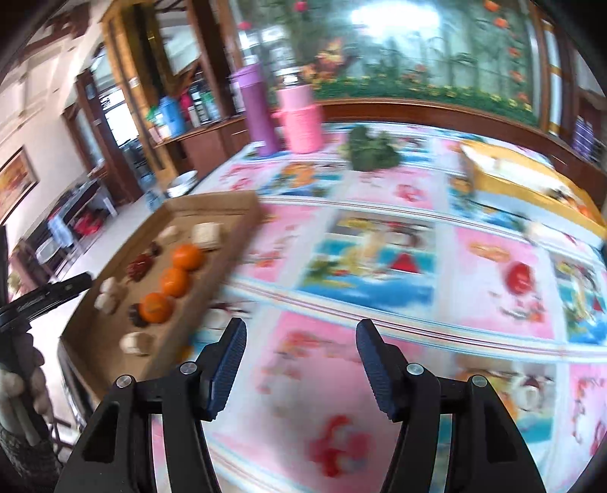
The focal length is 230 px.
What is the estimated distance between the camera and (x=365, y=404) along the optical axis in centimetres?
13.2

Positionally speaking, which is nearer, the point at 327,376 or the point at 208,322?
the point at 327,376

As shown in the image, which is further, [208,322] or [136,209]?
[136,209]

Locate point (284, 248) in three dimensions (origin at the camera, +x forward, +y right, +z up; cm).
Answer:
(25.6, -1.7, 1.4)

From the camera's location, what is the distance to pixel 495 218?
218mm

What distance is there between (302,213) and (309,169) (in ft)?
0.45

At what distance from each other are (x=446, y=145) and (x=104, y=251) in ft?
10.33

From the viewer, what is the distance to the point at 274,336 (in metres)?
0.18

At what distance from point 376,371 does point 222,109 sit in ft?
5.67

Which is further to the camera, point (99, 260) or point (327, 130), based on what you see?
point (99, 260)

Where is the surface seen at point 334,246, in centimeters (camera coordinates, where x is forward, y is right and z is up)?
(24.2, 3.6, 1.6)

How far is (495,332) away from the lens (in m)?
0.14

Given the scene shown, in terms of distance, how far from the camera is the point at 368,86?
3.162 ft

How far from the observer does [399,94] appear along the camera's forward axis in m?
0.91

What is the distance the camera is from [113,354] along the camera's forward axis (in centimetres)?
18.9

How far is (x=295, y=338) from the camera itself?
0.18 m

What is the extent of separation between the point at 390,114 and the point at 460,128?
1.254 feet

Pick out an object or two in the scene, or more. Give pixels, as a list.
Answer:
- yellow box [529,193]
- red tomato [519,278]
